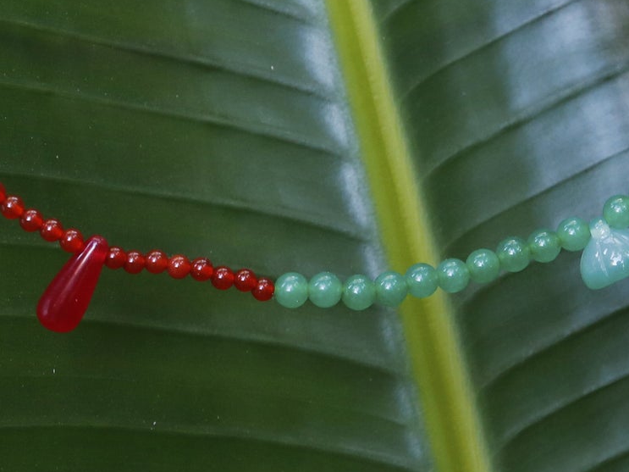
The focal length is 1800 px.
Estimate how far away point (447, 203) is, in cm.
33.3
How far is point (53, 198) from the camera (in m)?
0.32
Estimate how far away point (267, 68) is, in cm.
32.9
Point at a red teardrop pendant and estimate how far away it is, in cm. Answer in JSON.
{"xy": [73, 287], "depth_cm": 30.8}
